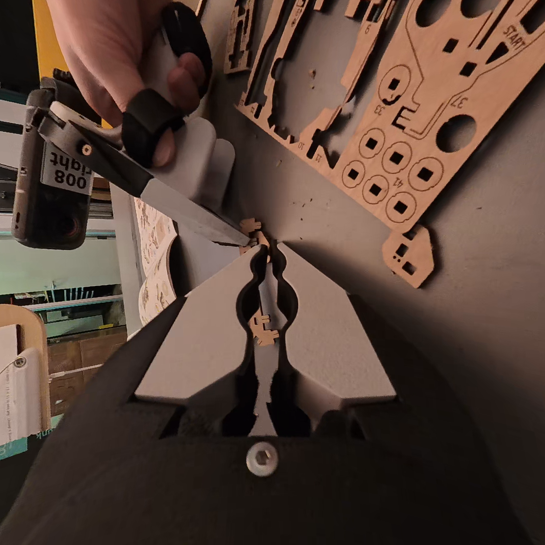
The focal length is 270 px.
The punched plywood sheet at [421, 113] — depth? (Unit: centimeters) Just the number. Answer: 8.7
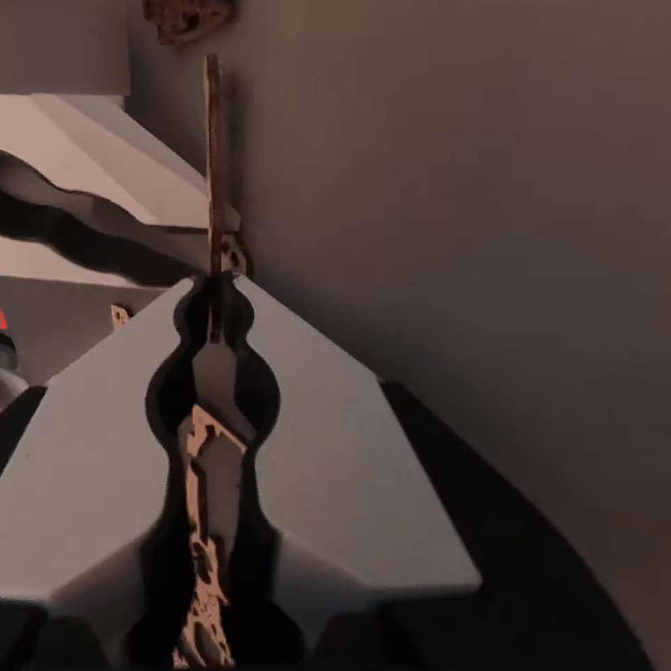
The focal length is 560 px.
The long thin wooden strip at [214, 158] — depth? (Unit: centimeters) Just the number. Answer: 13.9
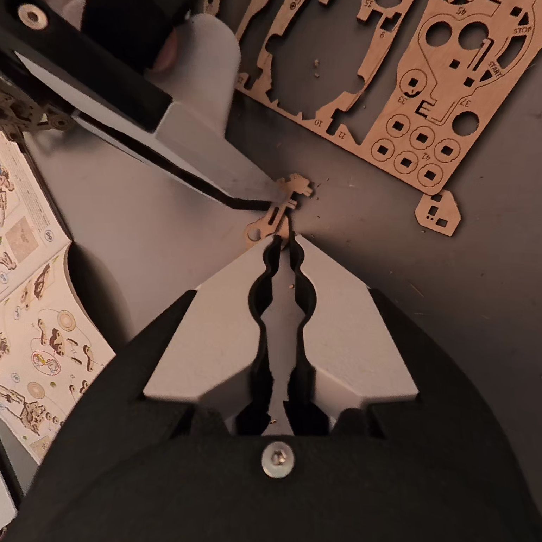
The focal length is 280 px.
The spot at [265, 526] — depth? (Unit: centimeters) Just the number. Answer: 4.4
